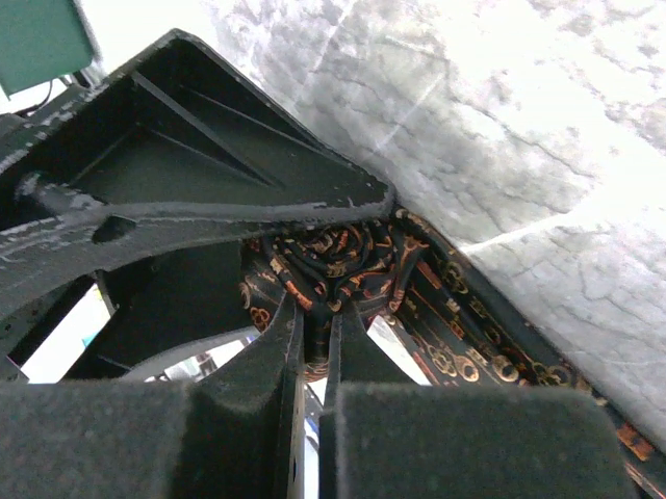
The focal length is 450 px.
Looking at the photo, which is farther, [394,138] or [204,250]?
[204,250]

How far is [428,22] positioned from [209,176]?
2.70 inches

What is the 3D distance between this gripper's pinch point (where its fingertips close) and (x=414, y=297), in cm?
3.0

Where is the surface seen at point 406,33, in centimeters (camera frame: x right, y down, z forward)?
(1.8, -5.3, 11.1)

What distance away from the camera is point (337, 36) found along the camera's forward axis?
13.2 cm

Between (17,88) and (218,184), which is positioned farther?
(17,88)

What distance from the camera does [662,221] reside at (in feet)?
0.269

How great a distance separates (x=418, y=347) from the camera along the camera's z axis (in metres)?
0.160

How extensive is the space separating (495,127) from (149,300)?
142 mm

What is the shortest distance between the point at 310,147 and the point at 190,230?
0.047m

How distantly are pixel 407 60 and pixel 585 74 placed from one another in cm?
4.6

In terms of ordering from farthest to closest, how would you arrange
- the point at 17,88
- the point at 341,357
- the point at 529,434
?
the point at 17,88
the point at 341,357
the point at 529,434

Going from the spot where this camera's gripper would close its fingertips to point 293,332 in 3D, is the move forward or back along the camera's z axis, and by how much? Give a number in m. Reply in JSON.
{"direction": "back", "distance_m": 0.042}

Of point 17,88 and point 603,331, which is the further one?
point 17,88

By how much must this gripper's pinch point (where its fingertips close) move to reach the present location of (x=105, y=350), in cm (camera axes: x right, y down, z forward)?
(-8.0, 1.9, 1.6)

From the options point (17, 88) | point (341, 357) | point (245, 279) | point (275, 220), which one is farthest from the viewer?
point (17, 88)

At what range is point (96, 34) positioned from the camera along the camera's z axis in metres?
0.388

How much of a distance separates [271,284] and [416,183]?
0.055m

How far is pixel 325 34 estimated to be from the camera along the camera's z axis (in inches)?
5.37

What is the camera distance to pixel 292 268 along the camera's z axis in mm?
136

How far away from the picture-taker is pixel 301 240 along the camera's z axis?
140 millimetres

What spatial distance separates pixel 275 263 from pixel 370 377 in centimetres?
6.5

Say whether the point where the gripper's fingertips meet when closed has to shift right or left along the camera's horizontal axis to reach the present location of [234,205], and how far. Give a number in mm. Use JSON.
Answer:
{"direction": "left", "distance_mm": 23}

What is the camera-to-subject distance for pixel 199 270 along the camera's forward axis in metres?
0.188

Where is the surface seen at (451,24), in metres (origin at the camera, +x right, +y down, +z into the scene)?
(0.026, -0.050, 0.099)

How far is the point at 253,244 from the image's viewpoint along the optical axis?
145 millimetres

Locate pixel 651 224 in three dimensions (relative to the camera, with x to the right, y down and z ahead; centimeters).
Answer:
(6.1, -0.5, 8.4)
